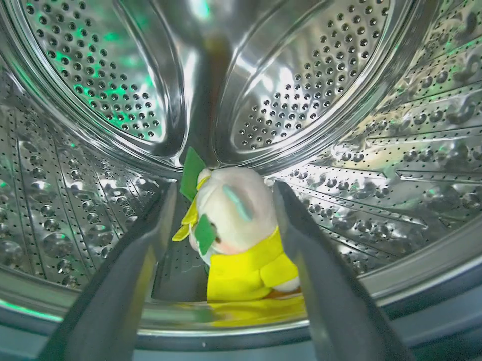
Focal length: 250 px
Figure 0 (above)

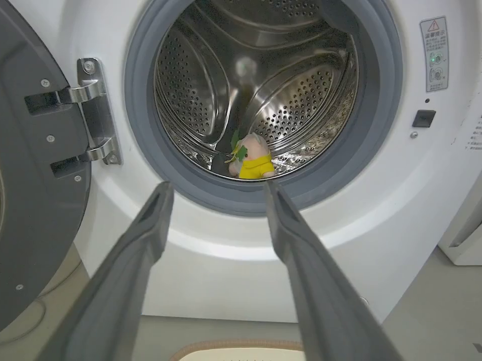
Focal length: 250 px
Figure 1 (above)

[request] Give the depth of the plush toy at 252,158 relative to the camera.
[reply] The picture puts the plush toy at 252,158 at a depth of 51.7 cm.
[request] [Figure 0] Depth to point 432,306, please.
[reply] Point 432,306 has a depth from the camera of 12.3 cm.
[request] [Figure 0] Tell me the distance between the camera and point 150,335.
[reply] The estimated depth of point 150,335 from the camera is 13.7 cm.
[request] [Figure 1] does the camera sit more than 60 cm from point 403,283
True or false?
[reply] false
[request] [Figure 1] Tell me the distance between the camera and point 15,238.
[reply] Seen from the camera, point 15,238 lies at a depth of 25.7 cm.
